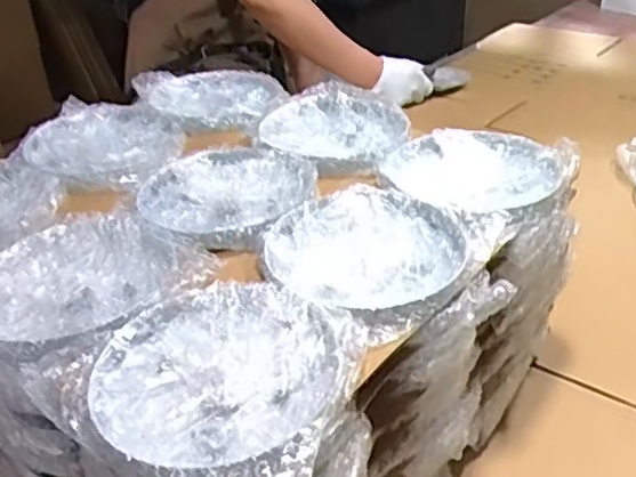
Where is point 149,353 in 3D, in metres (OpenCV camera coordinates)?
(-0.098, 0.067, 0.407)

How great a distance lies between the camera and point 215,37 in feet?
3.639

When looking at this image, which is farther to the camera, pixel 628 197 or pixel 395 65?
pixel 395 65

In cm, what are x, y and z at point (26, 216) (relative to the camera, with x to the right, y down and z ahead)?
(-21.9, -1.7, 52.9)

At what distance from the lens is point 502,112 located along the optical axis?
3.609 ft

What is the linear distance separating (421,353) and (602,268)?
1.262 ft

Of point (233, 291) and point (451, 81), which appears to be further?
point (451, 81)

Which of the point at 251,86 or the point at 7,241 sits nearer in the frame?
the point at 7,241

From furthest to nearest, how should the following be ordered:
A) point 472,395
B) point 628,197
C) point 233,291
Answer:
point 628,197 > point 472,395 > point 233,291

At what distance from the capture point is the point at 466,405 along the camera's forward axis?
0.505 meters

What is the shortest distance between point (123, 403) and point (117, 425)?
1.8cm

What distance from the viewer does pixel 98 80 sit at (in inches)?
88.46

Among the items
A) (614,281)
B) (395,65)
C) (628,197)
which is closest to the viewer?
(614,281)

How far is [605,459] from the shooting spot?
543 mm

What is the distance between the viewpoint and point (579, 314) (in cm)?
67.4

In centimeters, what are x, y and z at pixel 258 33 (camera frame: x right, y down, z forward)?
(-9.5, -32.8, 111.6)

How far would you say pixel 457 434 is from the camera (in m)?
0.482

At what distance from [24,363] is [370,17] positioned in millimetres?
1529

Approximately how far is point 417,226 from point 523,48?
0.950 meters

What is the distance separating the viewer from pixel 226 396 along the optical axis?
0.377m

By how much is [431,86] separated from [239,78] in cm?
48.1

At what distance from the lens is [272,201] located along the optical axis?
53.8cm

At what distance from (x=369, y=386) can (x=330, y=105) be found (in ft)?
1.160
